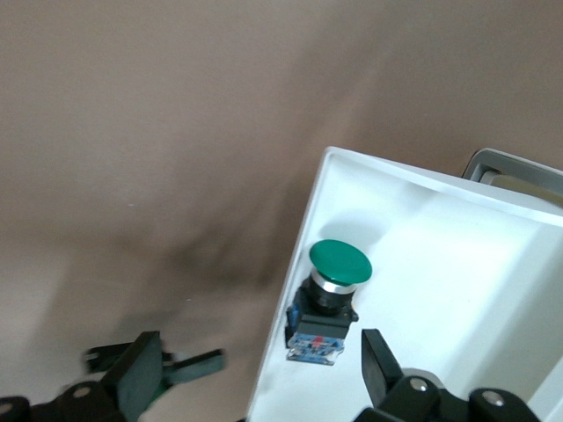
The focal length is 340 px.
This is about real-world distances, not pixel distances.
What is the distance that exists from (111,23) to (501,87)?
0.973ft

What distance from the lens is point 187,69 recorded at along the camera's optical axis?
252 millimetres

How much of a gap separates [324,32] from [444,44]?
0.09 metres

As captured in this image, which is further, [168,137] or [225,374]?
[225,374]

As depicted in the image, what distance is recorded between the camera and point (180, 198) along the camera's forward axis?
0.29 m

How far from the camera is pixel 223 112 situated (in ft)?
0.87

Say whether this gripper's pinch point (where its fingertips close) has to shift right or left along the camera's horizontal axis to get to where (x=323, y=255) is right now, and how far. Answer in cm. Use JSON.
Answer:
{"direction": "right", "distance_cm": 3.5}

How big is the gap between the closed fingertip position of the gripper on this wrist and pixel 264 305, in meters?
0.19

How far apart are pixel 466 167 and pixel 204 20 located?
0.24 meters

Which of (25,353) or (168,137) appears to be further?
(25,353)

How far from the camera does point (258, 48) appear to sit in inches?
9.77

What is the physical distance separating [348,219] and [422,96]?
0.421ft

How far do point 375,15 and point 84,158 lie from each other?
0.25 meters

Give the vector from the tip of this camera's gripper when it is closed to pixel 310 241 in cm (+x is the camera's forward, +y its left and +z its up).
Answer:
(5.6, -2.8, 4.1)

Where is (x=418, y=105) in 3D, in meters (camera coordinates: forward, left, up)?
(0.269, -0.107, 0.085)

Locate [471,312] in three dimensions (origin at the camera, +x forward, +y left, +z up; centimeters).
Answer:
(24.4, -13.5, -7.2)

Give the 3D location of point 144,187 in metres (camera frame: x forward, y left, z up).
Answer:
(0.289, 0.118, 0.021)

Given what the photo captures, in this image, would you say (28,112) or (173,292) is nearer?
(28,112)

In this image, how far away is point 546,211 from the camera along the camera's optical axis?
19.2cm

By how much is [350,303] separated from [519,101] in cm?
21.3

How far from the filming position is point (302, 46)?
0.25 meters

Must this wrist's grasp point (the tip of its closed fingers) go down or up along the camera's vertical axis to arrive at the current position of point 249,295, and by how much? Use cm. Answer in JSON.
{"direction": "down", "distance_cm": 2.4}

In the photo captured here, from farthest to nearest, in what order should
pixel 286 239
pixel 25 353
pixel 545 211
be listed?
pixel 25 353 > pixel 286 239 > pixel 545 211

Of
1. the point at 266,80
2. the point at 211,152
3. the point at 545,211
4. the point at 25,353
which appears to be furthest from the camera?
the point at 25,353

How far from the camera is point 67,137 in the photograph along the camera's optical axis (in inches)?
10.61

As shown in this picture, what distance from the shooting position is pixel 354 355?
25.6cm

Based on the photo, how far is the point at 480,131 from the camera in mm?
279
